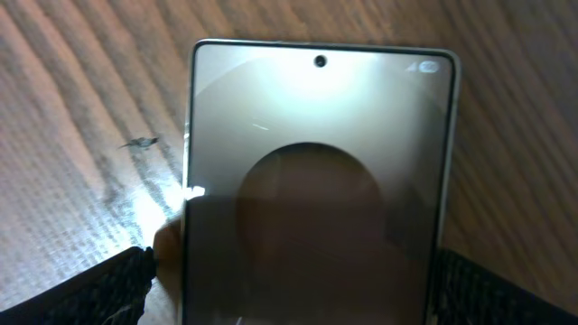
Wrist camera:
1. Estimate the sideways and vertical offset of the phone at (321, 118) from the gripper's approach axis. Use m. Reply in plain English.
In the tool frame, pointing the fingers straight at the phone at (321, 118) calls for a shift of 0.010 m right and 0.045 m up.
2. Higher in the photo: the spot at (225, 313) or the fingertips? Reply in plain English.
The fingertips are higher in the photo.
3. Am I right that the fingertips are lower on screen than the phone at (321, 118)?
Yes.
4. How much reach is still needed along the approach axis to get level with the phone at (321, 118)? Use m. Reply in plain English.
Along the gripper's pointing direction, the phone at (321, 118) lies ahead of the fingertips by 0.015 m.
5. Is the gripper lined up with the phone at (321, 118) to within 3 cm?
no
